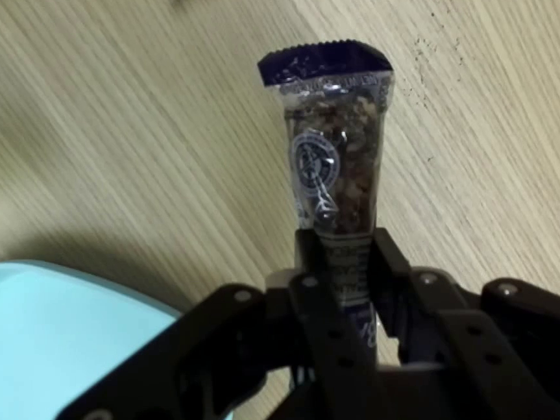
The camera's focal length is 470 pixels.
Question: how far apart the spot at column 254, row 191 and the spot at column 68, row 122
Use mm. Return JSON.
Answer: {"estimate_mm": 110}

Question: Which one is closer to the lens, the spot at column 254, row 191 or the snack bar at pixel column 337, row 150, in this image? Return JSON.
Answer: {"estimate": "snack bar at pixel column 337, row 150"}

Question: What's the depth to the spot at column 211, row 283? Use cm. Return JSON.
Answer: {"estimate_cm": 28.2}

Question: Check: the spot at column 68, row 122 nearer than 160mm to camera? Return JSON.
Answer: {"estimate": false}

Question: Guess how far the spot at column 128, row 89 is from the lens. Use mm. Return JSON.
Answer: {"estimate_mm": 253}

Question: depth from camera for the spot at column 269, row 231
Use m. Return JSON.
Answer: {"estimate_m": 0.272}

